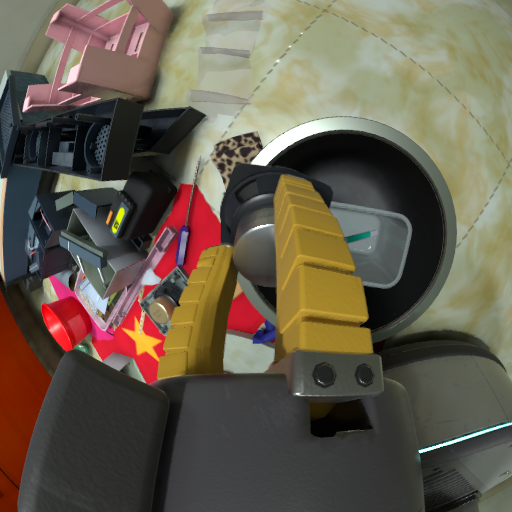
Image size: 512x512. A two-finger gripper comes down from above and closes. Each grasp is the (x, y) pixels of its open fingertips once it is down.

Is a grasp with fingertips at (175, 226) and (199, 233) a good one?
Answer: No

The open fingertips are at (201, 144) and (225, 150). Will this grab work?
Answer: No

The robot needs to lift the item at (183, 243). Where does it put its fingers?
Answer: [[180, 224], [195, 237]]

